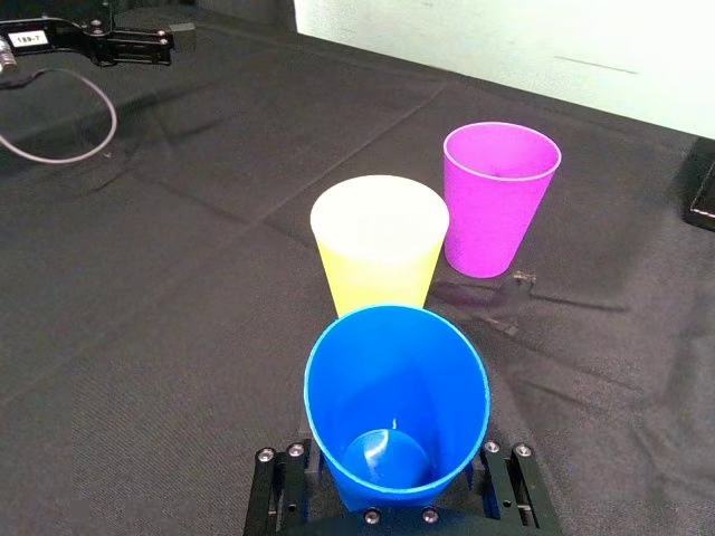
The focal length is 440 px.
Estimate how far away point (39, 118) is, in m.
0.458
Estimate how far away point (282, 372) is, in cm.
24.2
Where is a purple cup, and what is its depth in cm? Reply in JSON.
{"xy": [499, 195], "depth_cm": 23.1}
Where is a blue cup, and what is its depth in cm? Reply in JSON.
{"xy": [394, 405], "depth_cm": 18.7}
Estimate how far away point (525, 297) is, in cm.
27.5
